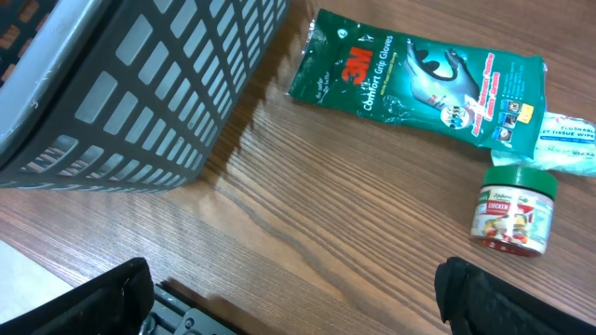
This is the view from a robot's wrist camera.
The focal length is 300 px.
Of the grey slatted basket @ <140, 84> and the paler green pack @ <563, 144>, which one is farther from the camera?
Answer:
The paler green pack
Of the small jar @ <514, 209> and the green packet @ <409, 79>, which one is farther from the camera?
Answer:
The green packet
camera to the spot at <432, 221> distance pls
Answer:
36.5 cm
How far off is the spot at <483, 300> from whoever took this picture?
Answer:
7.7 cm
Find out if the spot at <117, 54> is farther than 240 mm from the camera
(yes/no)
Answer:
No
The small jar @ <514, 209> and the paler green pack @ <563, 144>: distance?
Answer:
11.3 cm
